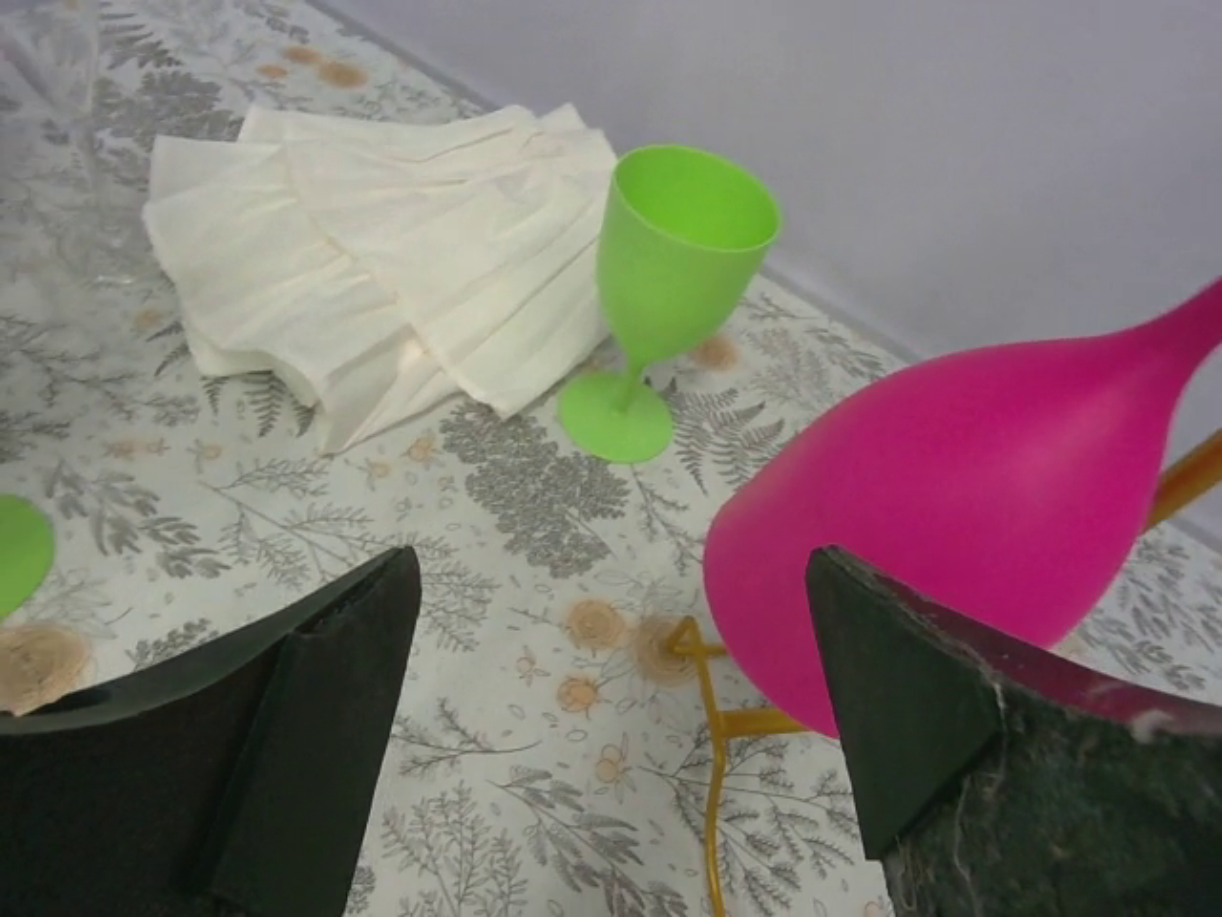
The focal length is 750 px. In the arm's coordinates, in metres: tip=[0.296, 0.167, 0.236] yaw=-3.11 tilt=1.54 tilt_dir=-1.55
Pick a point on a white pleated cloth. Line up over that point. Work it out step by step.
White pleated cloth: pixel (396, 268)
Spot straight below the gripper: (494, 825)
Offset right in the picture: about -0.093 m
Offset up in the picture: about 0.289 m
Picture right, in the arm's axes = (cos(yaw), sin(yaw)) = (cos(-3.11), sin(-3.11)) = (-1.000, -0.032)
Picture up, in the arm's axes = (-sin(yaw), cos(yaw)) = (0.032, -1.000)
Move = offset right * picture right + offset up * picture up = -0.093 * (-1.000, -0.032) + 0.289 * (0.032, -1.000) = (0.102, -0.286) m
Target = tip + move = (0.296, 0.167) + (0.102, -0.286) = (0.398, -0.119) m
Length of the move = sqrt(0.102^2 + (-0.286)^2) = 0.304 m
Lined up already (within 0.02 m)? 0.304 >= 0.02, so no
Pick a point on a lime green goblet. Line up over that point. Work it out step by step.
Lime green goblet: pixel (694, 220)
Spot straight below the gripper: (494, 825)
Offset right in the picture: about 0.065 m
Offset up in the picture: about 0.273 m
Picture right, in the arm's axes = (cos(yaw), sin(yaw)) = (cos(-3.11), sin(-3.11)) = (-1.000, -0.032)
Picture up, in the arm's axes = (-sin(yaw), cos(yaw)) = (0.032, -1.000)
Move = offset right * picture right + offset up * picture up = 0.065 * (-1.000, -0.032) + 0.273 * (0.032, -1.000) = (-0.056, -0.275) m
Target = tip + move = (0.296, 0.167) + (-0.056, -0.275) = (0.240, -0.108) m
Length of the move = sqrt((-0.056)^2 + (-0.275)^2) = 0.281 m
Lined up already (within 0.02 m)? 0.281 >= 0.02, so no
